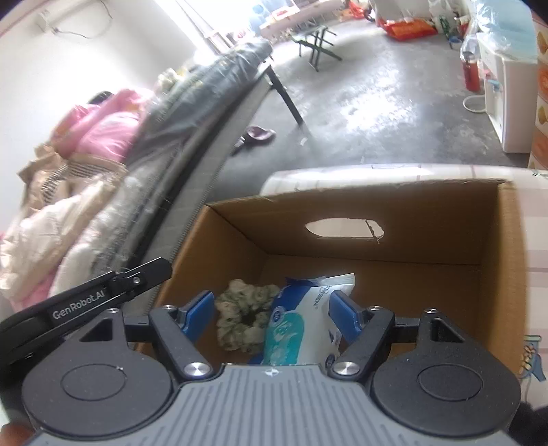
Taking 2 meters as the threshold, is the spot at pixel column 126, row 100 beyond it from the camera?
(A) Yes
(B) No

(B) No

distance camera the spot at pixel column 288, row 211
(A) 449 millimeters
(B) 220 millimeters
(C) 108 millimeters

(B) 220 millimeters

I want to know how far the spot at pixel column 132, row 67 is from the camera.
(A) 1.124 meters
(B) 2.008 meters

(B) 2.008 meters

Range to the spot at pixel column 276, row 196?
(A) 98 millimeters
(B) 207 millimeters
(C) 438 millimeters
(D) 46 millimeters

(B) 207 millimeters

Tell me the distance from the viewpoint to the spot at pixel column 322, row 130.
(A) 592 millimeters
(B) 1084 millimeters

(B) 1084 millimeters

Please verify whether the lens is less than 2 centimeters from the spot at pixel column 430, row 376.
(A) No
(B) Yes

(A) No

